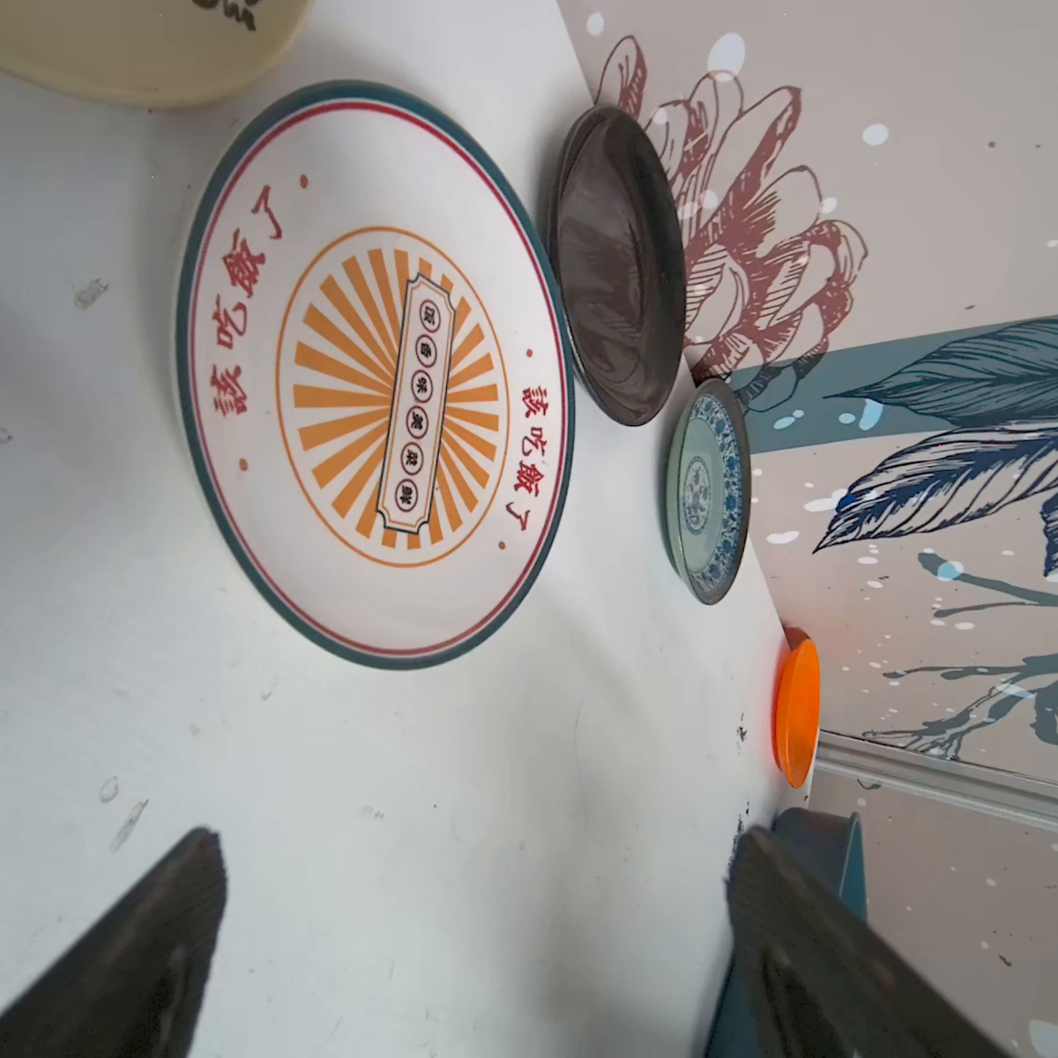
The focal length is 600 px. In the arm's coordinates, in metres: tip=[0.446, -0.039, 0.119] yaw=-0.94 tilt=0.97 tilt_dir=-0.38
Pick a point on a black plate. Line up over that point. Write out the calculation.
Black plate: at (614, 229)
Where the gripper would land: (164, 718)
Error right in the image: about 0.228 m
Error up in the image: about 0.192 m
Image right, in the arm's axes = (cos(yaw), sin(yaw)) = (cos(-0.94), sin(-0.94)) = (0.590, -0.808)
Image up, in the arm's axes = (-sin(yaw), cos(yaw)) = (0.808, 0.590)
Move = error right * image right + error up * image up = 0.228 * (0.590, -0.808) + 0.192 * (0.808, 0.590) = (0.290, -0.071) m
Goal = tip + move = (0.446, -0.039) + (0.290, -0.071) = (0.736, -0.110) m
Distance to move = sqrt(0.290^2 + (-0.071)^2) = 0.299 m
Lined up before the move (within 0.02 m)? 0.299 >= 0.02, so no
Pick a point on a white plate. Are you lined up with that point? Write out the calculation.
White plate: at (355, 196)
Where the gripper would land: (164, 718)
Error right in the image: about 0.057 m
Error up in the image: about 0.147 m
Image right, in the arm's axes = (cos(yaw), sin(yaw)) = (cos(-0.94), sin(-0.94)) = (0.590, -0.808)
Image up, in the arm's axes = (-sin(yaw), cos(yaw)) = (0.808, 0.590)
Move = error right * image right + error up * image up = 0.057 * (0.590, -0.808) + 0.147 * (0.808, 0.590) = (0.152, 0.041) m
Goal = tip + move = (0.446, -0.039) + (0.152, 0.041) = (0.598, 0.002) m
Distance to move = sqrt(0.152^2 + 0.041^2) = 0.157 m
Lined up (within 0.02 m)? 0.157 >= 0.02, so no
